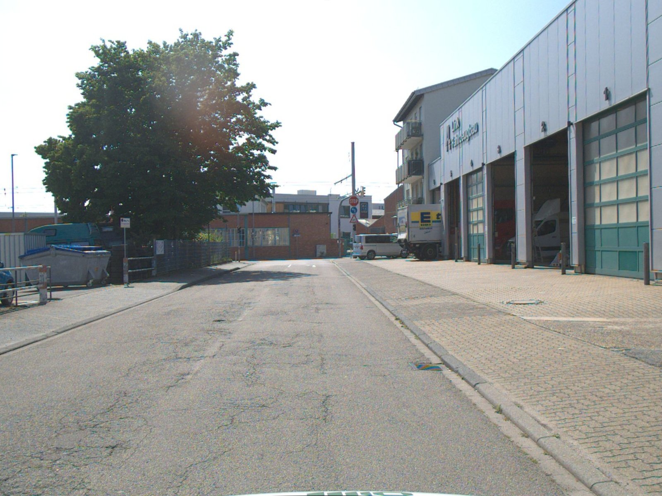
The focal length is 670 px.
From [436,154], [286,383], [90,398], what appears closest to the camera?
[90,398]

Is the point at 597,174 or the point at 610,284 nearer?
the point at 610,284

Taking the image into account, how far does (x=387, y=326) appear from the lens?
41.6ft

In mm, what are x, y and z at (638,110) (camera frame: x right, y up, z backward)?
(8413, 3601, -18338)

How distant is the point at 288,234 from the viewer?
3091 inches

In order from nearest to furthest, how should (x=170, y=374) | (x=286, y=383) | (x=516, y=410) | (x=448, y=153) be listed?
(x=516, y=410), (x=286, y=383), (x=170, y=374), (x=448, y=153)

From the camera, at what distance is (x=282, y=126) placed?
1553 inches

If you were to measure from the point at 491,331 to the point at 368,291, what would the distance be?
1074 cm

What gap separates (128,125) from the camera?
35.9m

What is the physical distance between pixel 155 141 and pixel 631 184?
22356 millimetres

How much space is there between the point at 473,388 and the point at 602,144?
51.4ft

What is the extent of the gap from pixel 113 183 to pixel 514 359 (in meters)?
27.2

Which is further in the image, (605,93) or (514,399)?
(605,93)

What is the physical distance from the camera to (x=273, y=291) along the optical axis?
2098 cm

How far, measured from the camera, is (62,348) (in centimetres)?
1045

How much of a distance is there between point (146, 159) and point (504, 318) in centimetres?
2369

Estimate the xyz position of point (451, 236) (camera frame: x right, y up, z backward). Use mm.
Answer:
(8050, 749, -44782)

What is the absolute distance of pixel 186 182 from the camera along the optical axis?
35.5m

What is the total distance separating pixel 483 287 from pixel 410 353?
10103mm

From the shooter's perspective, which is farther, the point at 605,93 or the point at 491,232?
the point at 491,232

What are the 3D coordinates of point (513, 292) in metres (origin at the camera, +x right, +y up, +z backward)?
(4.77, -1.10, -17.51)

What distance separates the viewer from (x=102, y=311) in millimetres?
15981

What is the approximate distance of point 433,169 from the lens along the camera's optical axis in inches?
1875
